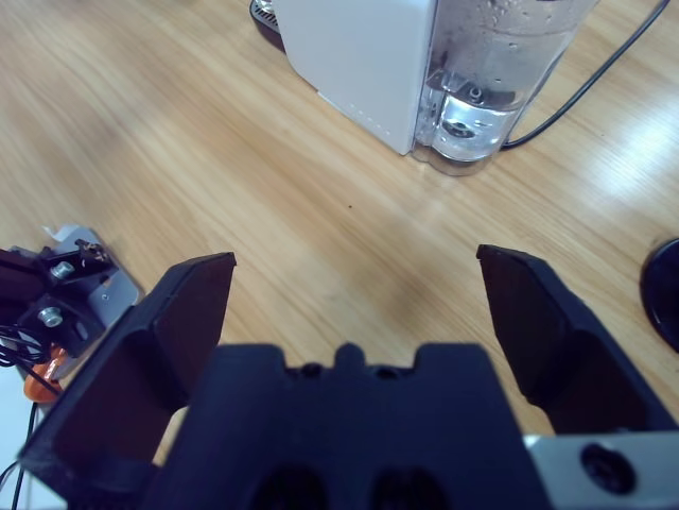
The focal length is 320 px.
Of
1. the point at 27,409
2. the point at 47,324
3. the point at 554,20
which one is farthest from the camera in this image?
the point at 27,409

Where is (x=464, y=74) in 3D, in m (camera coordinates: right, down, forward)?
(0.077, -0.129, 0.207)

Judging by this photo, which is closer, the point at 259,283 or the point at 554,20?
the point at 554,20

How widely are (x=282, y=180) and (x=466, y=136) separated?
175 millimetres

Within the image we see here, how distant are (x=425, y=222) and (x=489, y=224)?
0.058m

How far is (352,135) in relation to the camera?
0.328m

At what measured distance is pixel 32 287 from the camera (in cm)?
24.9

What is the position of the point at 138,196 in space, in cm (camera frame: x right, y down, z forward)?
(-21.9, -7.7, 32.7)

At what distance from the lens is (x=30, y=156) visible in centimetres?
35.5

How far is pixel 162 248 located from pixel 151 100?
0.618 feet

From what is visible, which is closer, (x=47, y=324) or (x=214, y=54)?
(x=47, y=324)

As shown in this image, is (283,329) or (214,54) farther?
(214,54)

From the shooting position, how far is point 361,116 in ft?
1.031

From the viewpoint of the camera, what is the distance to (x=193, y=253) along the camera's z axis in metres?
0.305

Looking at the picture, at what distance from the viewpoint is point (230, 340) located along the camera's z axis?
280 millimetres

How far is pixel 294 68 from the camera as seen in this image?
345 mm

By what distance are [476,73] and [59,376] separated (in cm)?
41.2

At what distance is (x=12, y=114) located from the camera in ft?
1.239

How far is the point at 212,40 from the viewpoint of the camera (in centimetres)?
38.1

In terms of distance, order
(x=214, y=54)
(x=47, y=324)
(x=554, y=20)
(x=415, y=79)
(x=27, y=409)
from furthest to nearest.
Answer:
1. (x=214, y=54)
2. (x=27, y=409)
3. (x=47, y=324)
4. (x=415, y=79)
5. (x=554, y=20)

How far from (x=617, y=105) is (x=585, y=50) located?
77 millimetres

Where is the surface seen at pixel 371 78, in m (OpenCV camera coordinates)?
(0.020, -0.159, 0.260)

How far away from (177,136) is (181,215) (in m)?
0.097
